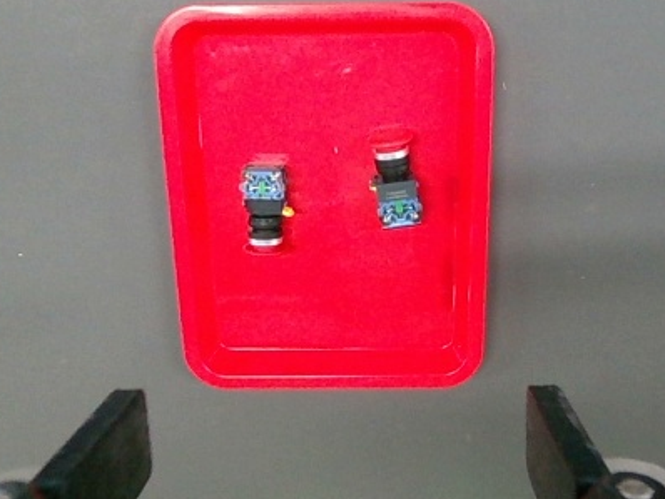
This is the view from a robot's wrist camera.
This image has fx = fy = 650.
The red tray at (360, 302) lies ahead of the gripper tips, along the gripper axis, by 417 millimeters.
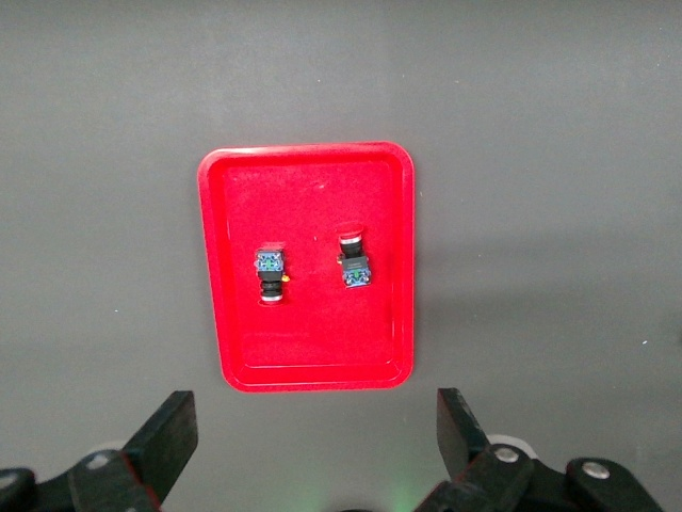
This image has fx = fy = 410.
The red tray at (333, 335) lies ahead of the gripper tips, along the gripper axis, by 417 millimeters.
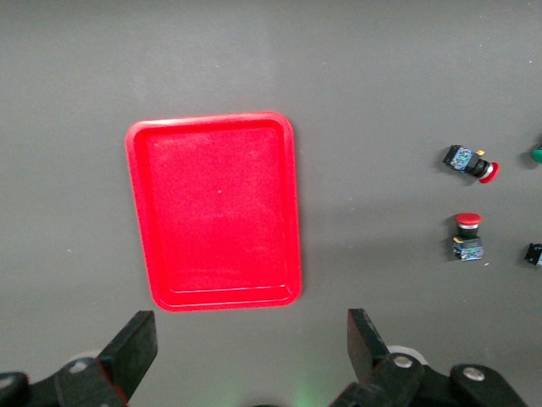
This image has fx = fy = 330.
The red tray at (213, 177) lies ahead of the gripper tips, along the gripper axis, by 398 millimeters.
